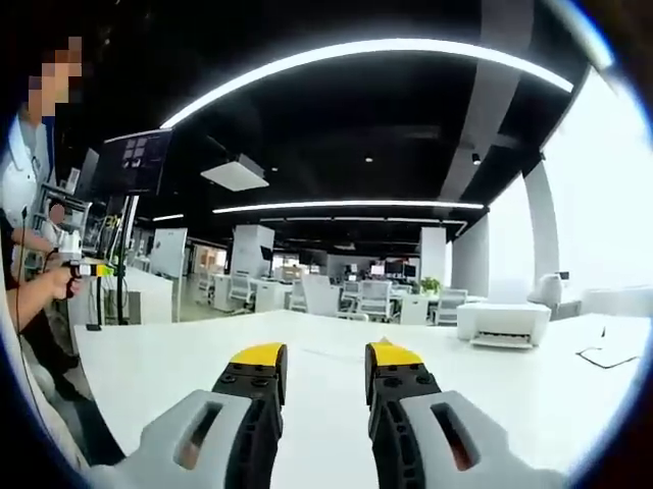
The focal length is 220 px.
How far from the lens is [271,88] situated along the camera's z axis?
1.790 metres

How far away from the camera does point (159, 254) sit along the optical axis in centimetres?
224.6

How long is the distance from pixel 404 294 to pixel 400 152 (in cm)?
213.0

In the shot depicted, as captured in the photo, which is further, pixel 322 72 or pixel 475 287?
pixel 475 287

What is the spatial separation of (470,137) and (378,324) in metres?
2.558

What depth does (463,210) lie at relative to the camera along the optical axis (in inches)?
173.28

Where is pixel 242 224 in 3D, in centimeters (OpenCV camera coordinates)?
(-223.5, -61.2, 544.8)

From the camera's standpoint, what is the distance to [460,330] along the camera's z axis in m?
0.740

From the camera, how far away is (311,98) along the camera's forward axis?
195.2 cm

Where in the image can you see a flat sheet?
(610, 357)

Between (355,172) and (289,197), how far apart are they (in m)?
1.848

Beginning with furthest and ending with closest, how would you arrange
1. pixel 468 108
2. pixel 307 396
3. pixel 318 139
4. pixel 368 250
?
pixel 368 250 > pixel 318 139 > pixel 468 108 > pixel 307 396

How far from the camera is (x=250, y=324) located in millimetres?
824

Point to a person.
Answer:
(22,194)

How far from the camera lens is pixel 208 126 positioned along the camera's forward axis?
7.650ft

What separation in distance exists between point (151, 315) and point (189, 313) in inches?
83.35

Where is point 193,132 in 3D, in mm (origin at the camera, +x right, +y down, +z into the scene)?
(-1966, -1704, 2414)

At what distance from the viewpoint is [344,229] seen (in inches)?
225.86
